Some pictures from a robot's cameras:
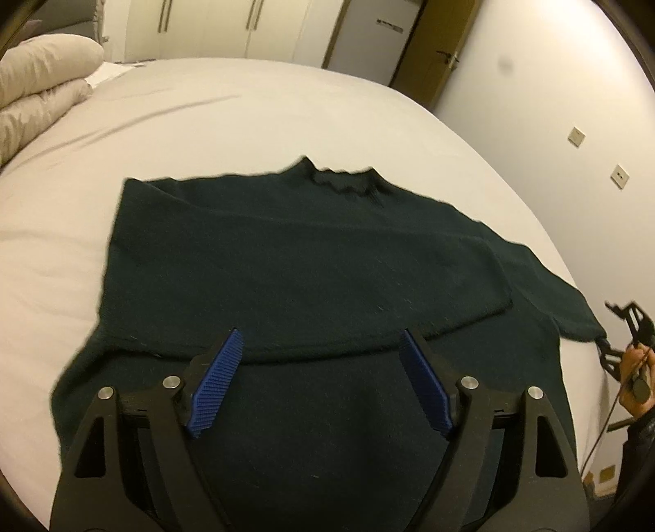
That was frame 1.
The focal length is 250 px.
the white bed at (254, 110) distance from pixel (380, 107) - 16.7 inches
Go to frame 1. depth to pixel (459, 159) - 22.0 inches
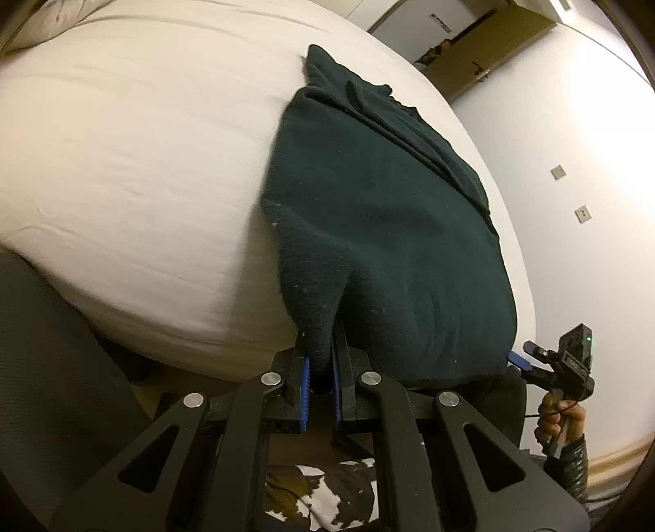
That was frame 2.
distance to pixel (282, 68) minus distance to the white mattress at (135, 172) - 5.8 inches
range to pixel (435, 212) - 14.4 inches
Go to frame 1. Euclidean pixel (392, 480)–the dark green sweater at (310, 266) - 7.4 inches
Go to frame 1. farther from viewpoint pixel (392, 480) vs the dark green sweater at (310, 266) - the dark green sweater at (310, 266)
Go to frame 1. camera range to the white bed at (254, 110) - 17.2 inches
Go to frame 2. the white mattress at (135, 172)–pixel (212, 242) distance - 3.5 inches
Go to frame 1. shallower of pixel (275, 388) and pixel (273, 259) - pixel (275, 388)
